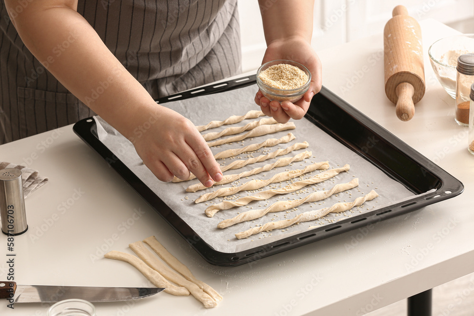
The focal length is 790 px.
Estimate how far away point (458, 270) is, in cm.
99.5
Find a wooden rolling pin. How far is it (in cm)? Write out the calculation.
Pixel: (403, 62)
Edges: (400, 5), (406, 120)
Size in the image = √((406 - 400)² + (120 - 5)²) = 115 px
Real size ≈ 18.5 cm
Depth = focal length · real size / size in the image = 790 · 18.5 / 115 = 127.1 cm
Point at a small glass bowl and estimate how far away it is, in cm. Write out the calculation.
Pixel: (283, 92)
Edges: (257, 82), (309, 86)
Size in the image = √((309 - 257)² + (86 - 82)²) = 52 px
Real size ≈ 7.5 cm
Depth = focal length · real size / size in the image = 790 · 7.5 / 52 = 113.9 cm
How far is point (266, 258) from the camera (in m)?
1.002
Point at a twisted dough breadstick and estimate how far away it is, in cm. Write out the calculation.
Pixel: (274, 191)
Edges: (205, 212), (348, 168)
Size in the image = √((348 - 205)² + (212 - 168)²) = 150 px
Real size ≈ 20.9 cm
Depth = focal length · real size / size in the image = 790 · 20.9 / 150 = 110.1 cm
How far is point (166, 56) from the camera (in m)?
1.299
